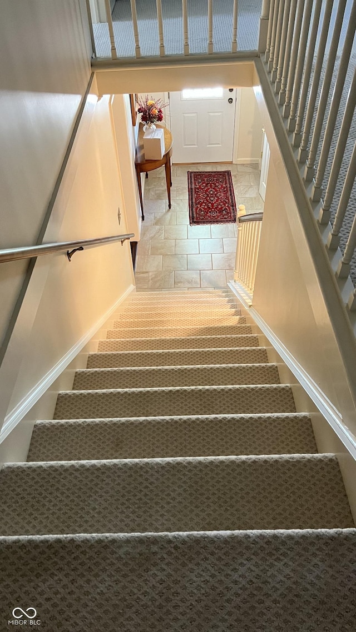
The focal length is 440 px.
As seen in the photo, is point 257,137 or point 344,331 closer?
point 344,331

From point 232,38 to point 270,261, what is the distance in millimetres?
1508

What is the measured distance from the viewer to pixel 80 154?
2537 mm

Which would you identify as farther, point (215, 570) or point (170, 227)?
point (170, 227)

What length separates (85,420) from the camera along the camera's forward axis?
5.68 ft

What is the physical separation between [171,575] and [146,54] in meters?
2.97

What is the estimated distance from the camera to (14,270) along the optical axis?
149cm

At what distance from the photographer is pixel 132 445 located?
1.62 meters

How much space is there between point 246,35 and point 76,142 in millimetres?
1545

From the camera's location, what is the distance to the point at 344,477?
1377 mm

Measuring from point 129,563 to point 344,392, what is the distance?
728 mm

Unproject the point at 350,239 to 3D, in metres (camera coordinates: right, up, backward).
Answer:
(0.47, 0.21, -1.20)

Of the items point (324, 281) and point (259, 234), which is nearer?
point (324, 281)

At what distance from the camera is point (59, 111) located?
6.63 ft

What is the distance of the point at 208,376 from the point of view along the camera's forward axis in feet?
7.30

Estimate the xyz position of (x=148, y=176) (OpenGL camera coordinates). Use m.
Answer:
(-0.49, 2.32, -7.30)

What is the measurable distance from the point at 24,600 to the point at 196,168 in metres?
7.30

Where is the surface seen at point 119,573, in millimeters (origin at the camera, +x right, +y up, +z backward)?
(-137, -604, -1030)

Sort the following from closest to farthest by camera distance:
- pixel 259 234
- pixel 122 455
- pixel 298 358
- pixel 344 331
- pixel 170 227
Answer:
pixel 344 331, pixel 122 455, pixel 298 358, pixel 259 234, pixel 170 227

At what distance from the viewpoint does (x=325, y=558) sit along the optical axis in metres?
1.05

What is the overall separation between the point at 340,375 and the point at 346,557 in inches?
18.5

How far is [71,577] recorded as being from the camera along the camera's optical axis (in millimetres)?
1027

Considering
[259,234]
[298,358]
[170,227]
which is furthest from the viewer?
[170,227]
